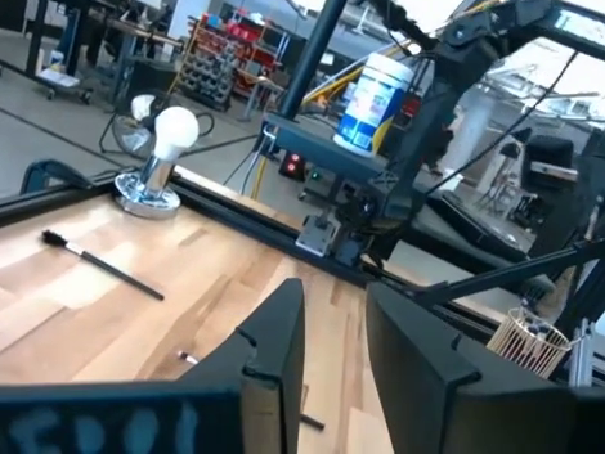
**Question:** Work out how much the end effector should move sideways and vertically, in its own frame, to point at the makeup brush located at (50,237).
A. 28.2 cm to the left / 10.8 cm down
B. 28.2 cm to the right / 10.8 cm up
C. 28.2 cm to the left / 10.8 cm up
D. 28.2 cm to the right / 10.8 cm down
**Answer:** A

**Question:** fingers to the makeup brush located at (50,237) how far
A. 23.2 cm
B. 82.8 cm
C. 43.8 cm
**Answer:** C

